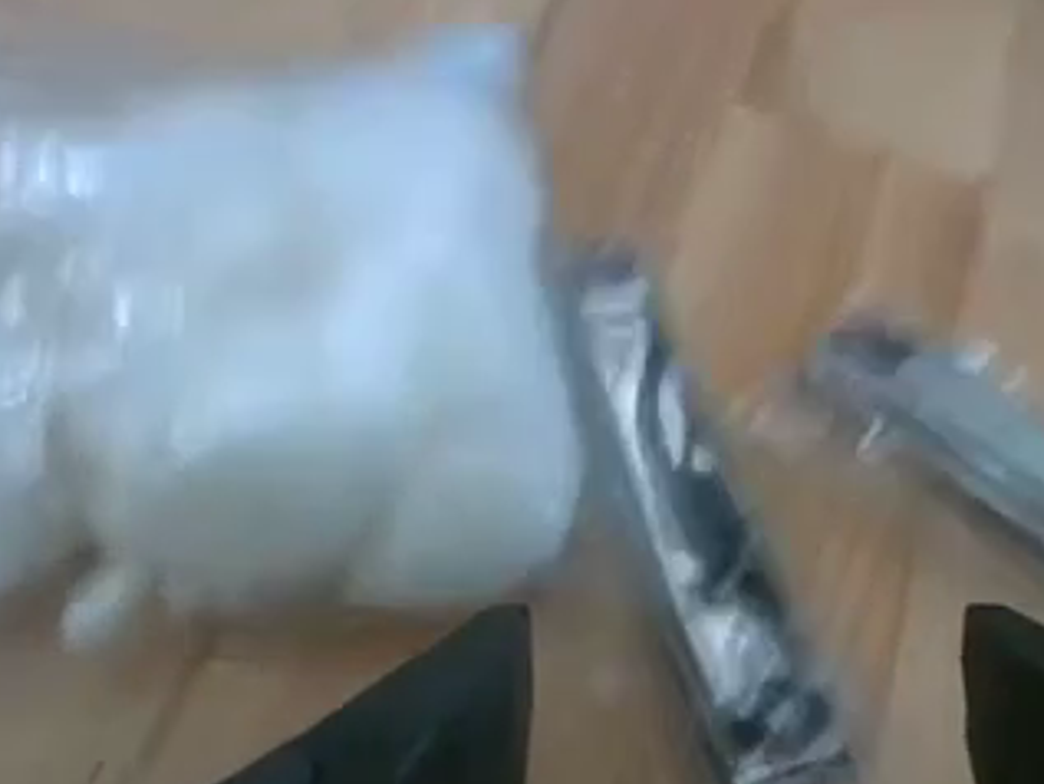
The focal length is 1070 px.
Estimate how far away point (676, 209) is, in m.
0.163
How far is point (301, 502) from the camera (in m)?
0.106
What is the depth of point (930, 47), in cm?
19.2
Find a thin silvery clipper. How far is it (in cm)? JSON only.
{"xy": [772, 736], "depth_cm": 12.1}
